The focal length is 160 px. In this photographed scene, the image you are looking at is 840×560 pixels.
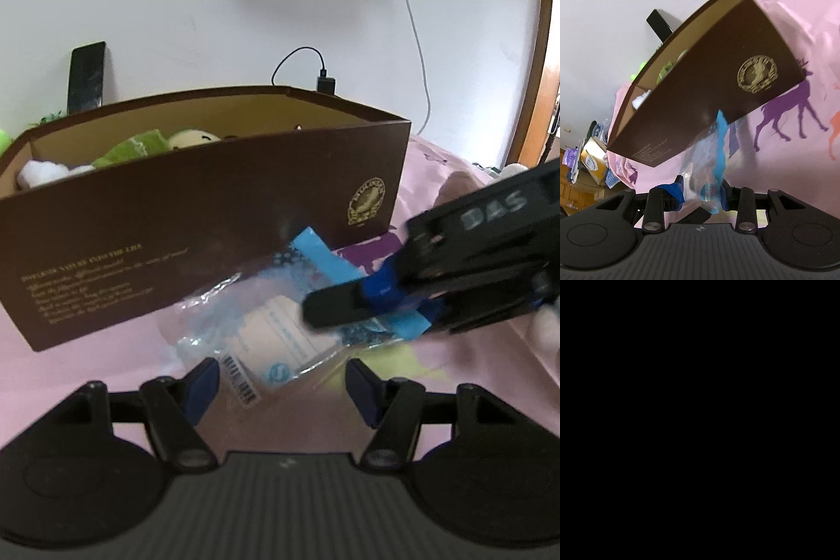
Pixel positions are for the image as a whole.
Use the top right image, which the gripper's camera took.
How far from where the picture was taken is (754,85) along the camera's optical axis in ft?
0.484

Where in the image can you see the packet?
(708, 164)

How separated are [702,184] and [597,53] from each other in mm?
852

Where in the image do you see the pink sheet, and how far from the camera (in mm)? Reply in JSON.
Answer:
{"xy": [798, 172], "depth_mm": 115}

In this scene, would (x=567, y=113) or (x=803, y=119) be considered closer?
(x=803, y=119)

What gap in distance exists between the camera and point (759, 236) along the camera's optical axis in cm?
5.0

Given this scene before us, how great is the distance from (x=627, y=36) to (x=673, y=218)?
2.364ft

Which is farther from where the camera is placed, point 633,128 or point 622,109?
point 622,109

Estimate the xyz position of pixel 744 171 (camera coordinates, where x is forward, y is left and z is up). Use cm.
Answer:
(15.7, -4.5, -3.2)

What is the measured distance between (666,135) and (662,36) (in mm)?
497

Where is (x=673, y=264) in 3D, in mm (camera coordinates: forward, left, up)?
(37, 8, -38)

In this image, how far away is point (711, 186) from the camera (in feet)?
0.390

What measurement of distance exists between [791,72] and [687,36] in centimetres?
22.8

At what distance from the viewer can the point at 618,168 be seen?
1.988 ft

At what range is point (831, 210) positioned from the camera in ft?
0.262

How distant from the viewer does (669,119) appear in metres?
0.181

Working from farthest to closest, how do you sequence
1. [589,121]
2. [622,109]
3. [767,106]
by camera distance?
[589,121]
[622,109]
[767,106]

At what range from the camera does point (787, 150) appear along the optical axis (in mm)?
131

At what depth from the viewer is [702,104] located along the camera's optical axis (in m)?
0.166
